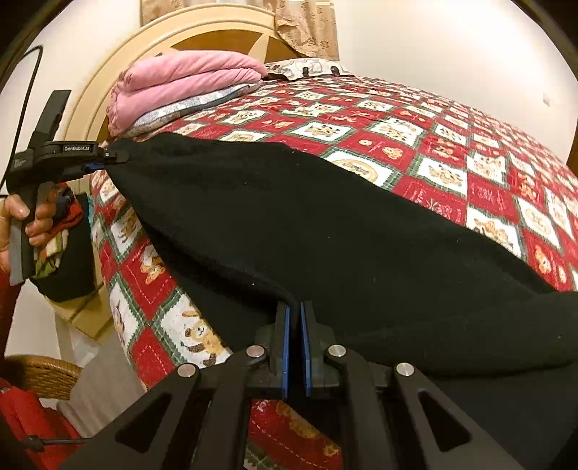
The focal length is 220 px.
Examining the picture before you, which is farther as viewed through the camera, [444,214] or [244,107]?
[244,107]

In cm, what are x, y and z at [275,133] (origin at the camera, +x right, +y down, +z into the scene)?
(-2.5, -17.8, 31.3)

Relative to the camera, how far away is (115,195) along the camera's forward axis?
29.2 centimetres

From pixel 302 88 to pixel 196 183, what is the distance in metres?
0.65

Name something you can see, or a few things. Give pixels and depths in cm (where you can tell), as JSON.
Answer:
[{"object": "curved headboard", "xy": [202, 29]}, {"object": "wicker basket", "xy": [40, 376]}, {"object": "red patchwork bedspread", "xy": [451, 158], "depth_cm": 26.4}]

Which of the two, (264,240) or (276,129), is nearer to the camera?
(264,240)

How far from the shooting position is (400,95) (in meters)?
0.60

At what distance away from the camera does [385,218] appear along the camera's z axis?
0.503 feet

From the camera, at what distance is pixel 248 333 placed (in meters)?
0.13

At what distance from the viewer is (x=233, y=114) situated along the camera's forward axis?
429 mm

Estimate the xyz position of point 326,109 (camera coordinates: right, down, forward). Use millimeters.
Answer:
(75, -300, 409)

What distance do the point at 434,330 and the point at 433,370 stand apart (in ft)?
0.08

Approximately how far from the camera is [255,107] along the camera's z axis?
0.44 metres

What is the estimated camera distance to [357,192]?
6.68 inches

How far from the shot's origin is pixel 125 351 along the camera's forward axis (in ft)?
0.47

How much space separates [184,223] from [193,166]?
0.08 m

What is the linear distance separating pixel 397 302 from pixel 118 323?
239 millimetres

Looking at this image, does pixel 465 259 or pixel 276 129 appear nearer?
pixel 465 259
